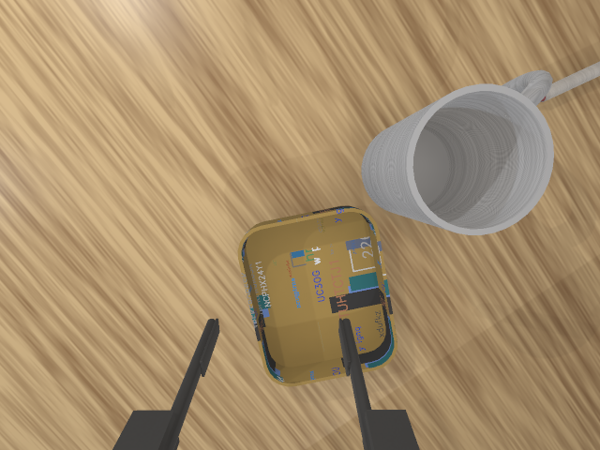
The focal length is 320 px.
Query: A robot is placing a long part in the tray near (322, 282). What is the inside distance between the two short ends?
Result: 5 in
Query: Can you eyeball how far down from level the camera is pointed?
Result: 82°
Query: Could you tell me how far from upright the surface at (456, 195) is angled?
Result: 0°
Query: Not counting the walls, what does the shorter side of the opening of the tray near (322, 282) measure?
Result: 4 in
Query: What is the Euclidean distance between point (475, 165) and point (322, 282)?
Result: 5 in
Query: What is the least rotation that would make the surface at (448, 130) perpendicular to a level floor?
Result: 0°
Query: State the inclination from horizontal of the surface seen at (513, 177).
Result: 90°
